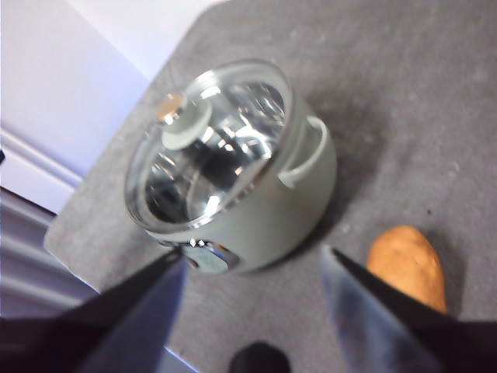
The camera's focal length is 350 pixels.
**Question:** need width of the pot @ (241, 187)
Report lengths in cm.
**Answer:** 21.5 cm

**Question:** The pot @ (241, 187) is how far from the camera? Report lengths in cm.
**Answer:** 32.8 cm

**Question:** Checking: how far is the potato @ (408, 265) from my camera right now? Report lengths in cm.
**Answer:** 29.3 cm

